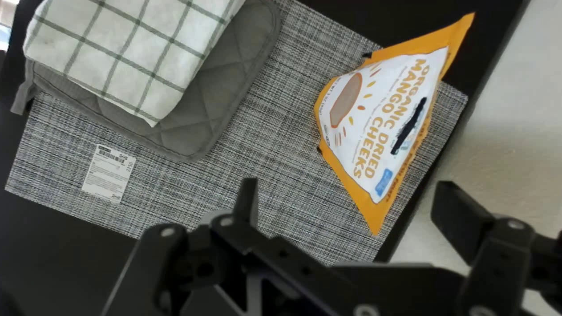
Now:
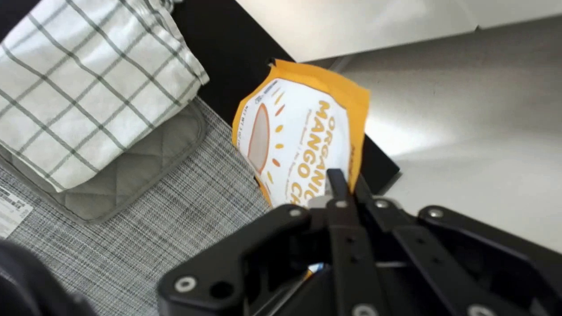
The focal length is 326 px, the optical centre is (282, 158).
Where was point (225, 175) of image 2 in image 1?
[316, 66]
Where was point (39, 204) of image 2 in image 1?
[140, 153]
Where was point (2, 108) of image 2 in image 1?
[74, 48]
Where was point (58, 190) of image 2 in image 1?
[152, 124]
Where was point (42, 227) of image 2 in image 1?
[150, 176]
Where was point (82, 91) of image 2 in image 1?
[141, 5]
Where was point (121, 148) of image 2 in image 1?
[199, 57]
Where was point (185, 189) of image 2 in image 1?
[277, 96]
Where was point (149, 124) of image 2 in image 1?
[219, 20]
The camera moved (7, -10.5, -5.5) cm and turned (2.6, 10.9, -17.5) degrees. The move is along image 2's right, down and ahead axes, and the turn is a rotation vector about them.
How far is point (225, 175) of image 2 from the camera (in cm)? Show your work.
Match in image 1: (316, 66)
Lens distortion: small
Corrected for the turn = (316, 66) rotated by (-2.6, -10.9, 17.5) degrees = (278, 87)
Shift in y = 87 − 175 = -88 px
Pixels from centre = 87 − 158 = -71 px
Depth = (focal length × move down − pixels from centre × move ahead) / shift = (326 × (-10.5) − (-71) × (-5.5)) / (-88) = (-3423 − 390.5) / (-88) = -3813.5 / (-88) = 43.3 cm
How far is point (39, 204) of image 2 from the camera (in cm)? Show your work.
Match in image 1: (140, 153)
Lens distortion: small
Corrected for the turn = (140, 153) rotated by (-2.6, -10.9, 17.5) degrees = (67, 111)
Shift in y = 111 − 204 = -93 px
Pixels from centre = 111 − 158 = -47 px
Depth = (focal length × move down − pixels from centre × move ahead) / shift = (326 × (-10.5) − (-47) × (-5.5)) / (-93) = (-3423 − 258.5) / (-93) = -3681.5 / (-93) = 39.6 cm
